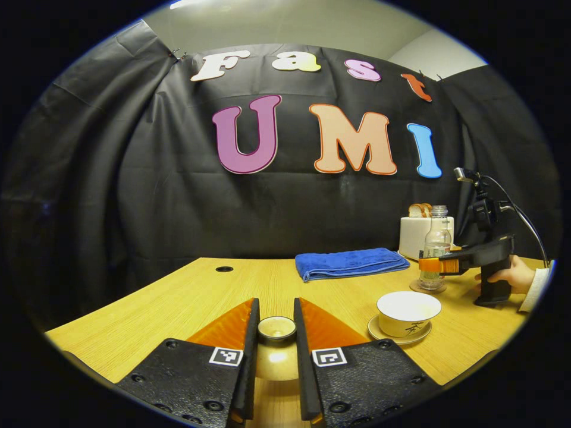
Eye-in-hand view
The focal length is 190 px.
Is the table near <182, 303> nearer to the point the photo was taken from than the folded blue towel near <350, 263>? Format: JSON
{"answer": true}
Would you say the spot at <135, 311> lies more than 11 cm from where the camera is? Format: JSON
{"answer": true}
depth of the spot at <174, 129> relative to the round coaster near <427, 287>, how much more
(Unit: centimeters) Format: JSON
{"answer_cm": 29.9}
